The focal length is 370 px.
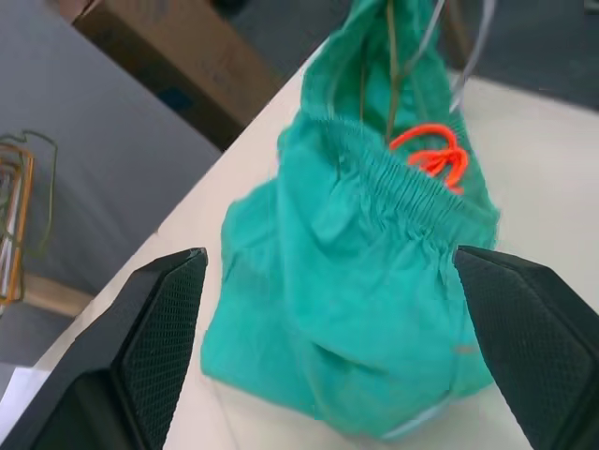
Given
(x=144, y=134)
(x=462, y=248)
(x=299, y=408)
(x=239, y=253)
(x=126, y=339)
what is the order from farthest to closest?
(x=144, y=134) > (x=239, y=253) > (x=299, y=408) > (x=462, y=248) > (x=126, y=339)

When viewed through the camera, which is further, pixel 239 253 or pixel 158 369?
pixel 239 253

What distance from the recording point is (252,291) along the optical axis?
13.83 inches

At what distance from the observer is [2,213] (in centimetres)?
50.4

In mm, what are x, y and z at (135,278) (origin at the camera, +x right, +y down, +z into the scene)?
(-34, 11, 76)

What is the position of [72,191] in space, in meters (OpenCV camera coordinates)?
(-0.434, -0.067, 0.695)

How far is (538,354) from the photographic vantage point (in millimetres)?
69

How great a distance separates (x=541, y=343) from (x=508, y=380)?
16 millimetres

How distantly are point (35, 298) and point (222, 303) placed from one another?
361 mm

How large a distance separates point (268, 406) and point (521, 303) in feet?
0.97

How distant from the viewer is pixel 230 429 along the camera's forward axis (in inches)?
13.24

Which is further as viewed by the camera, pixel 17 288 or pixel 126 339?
pixel 17 288

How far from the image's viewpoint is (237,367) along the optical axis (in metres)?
0.33

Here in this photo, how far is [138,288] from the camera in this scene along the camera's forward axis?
72mm

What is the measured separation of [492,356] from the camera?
8.5 cm

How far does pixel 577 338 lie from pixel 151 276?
3.10 inches

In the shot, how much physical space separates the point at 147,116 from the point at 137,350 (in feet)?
2.97

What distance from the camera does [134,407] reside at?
2.39 inches

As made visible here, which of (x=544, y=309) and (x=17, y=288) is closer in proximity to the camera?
(x=544, y=309)

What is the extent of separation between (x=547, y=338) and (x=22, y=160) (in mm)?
691

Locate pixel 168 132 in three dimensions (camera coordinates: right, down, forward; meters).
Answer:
(-0.318, -0.228, 0.888)

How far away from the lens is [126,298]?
0.07m

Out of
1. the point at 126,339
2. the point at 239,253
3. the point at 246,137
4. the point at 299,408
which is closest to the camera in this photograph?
the point at 126,339
